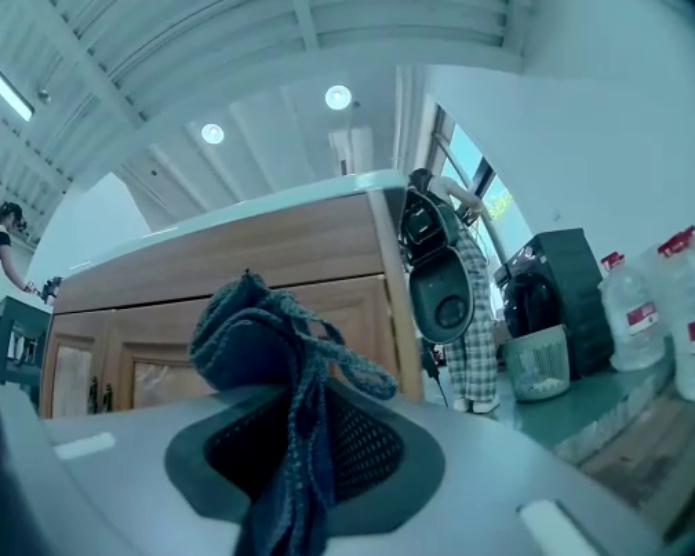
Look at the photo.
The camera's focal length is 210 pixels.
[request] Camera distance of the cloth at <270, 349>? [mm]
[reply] The cloth at <270, 349> sits 92mm from the camera.
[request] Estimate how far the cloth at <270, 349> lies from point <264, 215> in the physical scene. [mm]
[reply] The distance separating point <264, 215> and the cloth at <270, 349> is roughly 119mm.
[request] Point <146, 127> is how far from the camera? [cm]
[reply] Along the camera's viewing axis, point <146, 127> is 123.2cm out.
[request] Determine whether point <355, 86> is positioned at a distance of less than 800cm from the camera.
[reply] yes
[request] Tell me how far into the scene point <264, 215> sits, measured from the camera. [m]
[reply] The estimated depth of point <264, 215> from the camera is 0.164m.
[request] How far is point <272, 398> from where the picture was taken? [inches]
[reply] The camera is separated from point <272, 398> by 3.0in.
